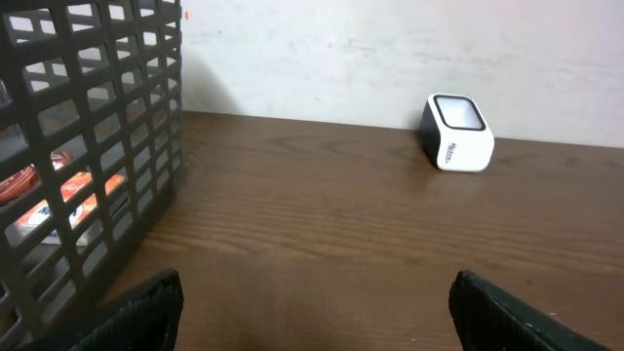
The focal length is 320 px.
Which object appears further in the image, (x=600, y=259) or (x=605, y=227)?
(x=605, y=227)

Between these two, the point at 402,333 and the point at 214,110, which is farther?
the point at 214,110

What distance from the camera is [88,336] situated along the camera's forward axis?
59 millimetres

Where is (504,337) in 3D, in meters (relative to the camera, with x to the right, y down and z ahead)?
(0.042, 0.036, 0.069)

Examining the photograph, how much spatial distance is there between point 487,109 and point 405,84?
0.563ft

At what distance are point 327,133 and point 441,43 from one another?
0.247 m

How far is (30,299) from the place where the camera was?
17.8 cm

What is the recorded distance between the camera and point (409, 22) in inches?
20.51

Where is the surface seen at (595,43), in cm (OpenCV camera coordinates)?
(47.7, -22.5, 53.3)

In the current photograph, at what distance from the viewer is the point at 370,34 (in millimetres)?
532

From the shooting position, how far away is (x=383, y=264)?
12.57 inches

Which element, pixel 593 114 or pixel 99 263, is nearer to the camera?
pixel 99 263

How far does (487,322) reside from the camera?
0.075m

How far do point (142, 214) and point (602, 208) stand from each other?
0.585 metres

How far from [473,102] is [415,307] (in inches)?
14.79

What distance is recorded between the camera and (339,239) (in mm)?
343

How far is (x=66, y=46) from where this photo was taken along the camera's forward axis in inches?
6.74
